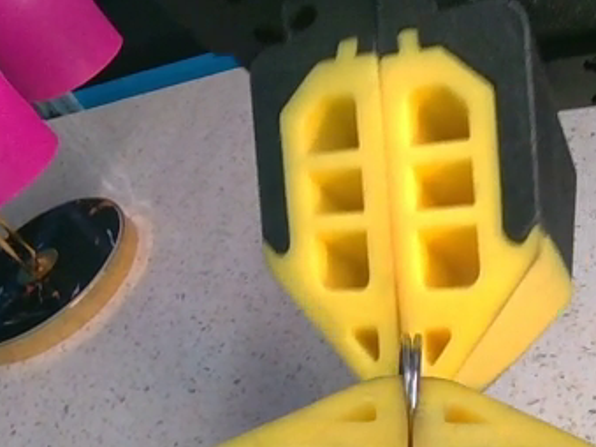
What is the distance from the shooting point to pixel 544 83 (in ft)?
0.36

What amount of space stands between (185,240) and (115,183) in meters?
0.15

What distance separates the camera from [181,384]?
460 mm

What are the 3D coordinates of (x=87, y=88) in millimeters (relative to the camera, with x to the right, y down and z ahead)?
(-262, -171, 896)

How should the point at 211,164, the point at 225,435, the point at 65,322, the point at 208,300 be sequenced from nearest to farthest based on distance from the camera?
the point at 225,435 < the point at 208,300 < the point at 65,322 < the point at 211,164

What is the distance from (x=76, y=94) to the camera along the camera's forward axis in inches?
35.07

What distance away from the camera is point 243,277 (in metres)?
0.51

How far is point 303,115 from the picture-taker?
0.401ft

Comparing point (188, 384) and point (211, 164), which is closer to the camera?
point (188, 384)

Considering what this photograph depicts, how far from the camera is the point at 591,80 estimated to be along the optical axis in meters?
0.14

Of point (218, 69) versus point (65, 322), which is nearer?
point (65, 322)

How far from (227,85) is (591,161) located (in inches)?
16.15

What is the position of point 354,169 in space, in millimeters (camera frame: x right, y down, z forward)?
(10, -9, 118)

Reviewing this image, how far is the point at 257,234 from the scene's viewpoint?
0.53 m

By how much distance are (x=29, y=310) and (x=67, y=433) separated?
118 millimetres

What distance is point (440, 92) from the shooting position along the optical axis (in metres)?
0.11

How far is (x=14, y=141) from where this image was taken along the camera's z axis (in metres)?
0.41

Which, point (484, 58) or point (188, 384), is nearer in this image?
point (484, 58)

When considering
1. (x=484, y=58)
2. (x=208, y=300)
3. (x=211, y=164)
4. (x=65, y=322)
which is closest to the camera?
(x=484, y=58)

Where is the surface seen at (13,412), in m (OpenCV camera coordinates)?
(-0.192, 0.128, 0.511)

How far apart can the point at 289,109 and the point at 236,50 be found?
37 millimetres

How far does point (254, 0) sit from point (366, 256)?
0.187 ft

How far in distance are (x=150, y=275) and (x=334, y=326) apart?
17.65 inches
